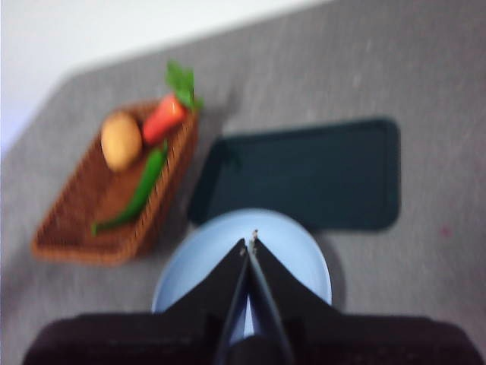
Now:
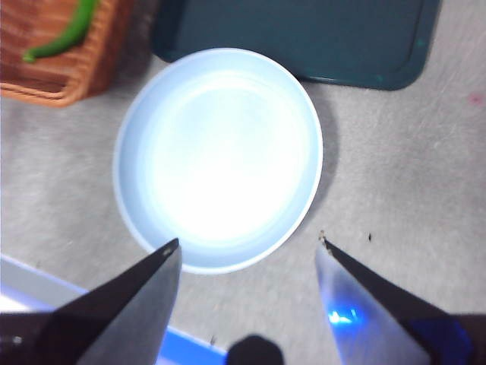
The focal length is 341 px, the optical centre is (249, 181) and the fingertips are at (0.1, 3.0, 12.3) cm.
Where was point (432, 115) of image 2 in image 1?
[414, 246]
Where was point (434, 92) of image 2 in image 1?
[412, 230]
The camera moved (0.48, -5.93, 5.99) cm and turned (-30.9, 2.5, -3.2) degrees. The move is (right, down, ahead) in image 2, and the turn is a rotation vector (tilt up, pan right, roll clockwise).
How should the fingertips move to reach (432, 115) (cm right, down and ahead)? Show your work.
Same point in image 1: (414, 246)
Lens distortion: small
Corrected for the turn = (414, 246) rotated by (30.9, -2.5, 3.2) degrees = (403, 66)
Disparity in y = 66 - 115 = -49 px
Pixels from centre = 66 - 181 = -115 px
Depth = (focal length * move down - pixels from centre * move ahead) / disparity = (341 * (-5.93) - (-115) * 5.99) / (-49) = (-2022.13 - (-688.85)) / (-49) = -1333.28 / (-49) = 27.2 cm
Right of the camera ≈ 14.5 cm
Down from the camera ≈ -5.2 cm
Offset = (right, down, depth) - fingertips = (14.5, -5.2, 27.2) - (0.1, 3.0, 12.3) = (14.4, -8.2, 14.9) cm
Between the fingers? no
